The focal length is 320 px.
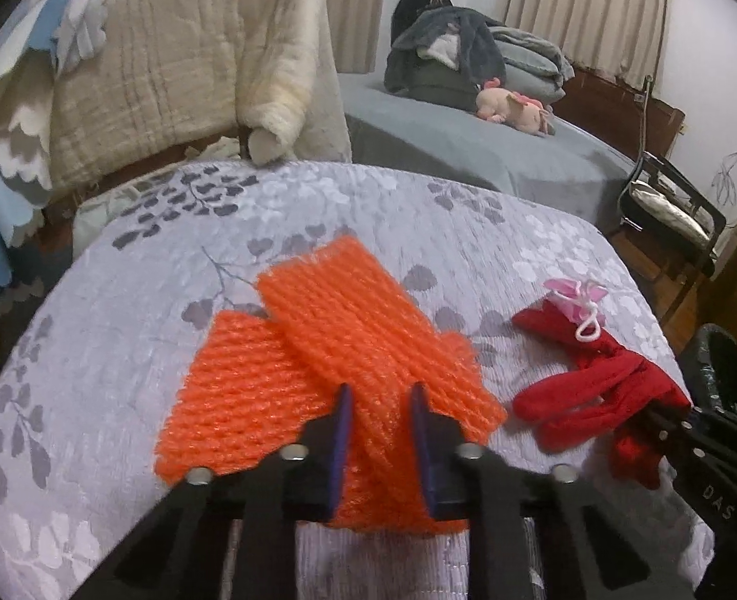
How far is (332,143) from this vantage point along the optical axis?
492mm

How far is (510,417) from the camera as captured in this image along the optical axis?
0.486 feet

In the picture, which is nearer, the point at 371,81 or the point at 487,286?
the point at 487,286

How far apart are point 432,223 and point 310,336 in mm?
185

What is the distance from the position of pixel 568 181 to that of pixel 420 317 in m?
0.84

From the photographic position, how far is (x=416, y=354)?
5.33 inches

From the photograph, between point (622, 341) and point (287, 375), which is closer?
point (287, 375)

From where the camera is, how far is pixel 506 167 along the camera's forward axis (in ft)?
1.87

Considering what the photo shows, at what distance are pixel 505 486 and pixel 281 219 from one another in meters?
0.25

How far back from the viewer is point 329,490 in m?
0.07

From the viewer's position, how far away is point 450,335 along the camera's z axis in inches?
6.14

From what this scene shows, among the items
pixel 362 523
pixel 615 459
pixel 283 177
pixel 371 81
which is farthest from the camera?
pixel 371 81

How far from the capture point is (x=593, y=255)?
0.908 feet

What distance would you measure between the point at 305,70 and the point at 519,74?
3.996 feet

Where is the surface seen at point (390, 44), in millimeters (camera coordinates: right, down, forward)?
(163, -2191, 2020)

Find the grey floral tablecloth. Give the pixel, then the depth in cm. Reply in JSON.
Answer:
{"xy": [124, 290], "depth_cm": 18.0}

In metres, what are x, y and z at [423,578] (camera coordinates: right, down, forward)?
(0.021, 0.114, 0.090)

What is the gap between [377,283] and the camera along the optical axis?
6.27 inches
